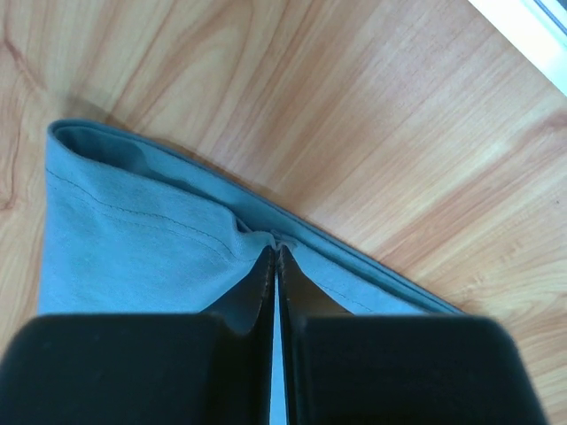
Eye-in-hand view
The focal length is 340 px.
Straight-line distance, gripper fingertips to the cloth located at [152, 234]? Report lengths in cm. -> 5.8
